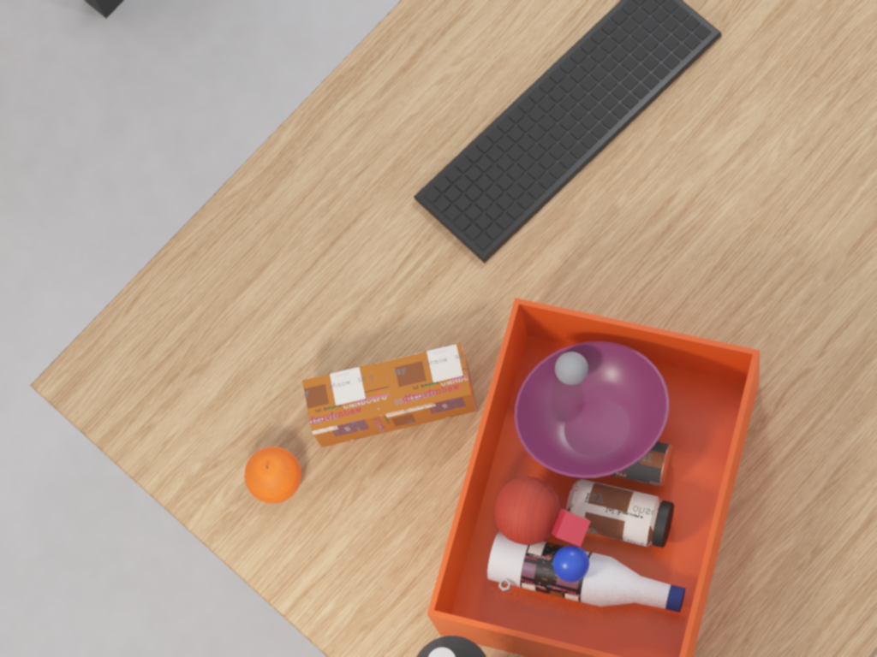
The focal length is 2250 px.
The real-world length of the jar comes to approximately 12 centimetres.
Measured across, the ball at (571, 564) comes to 4 centimetres.
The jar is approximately 6 centimetres in width.
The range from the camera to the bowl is 272 centimetres.
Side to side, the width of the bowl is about 18 centimetres.
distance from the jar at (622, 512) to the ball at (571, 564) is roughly 10 centimetres
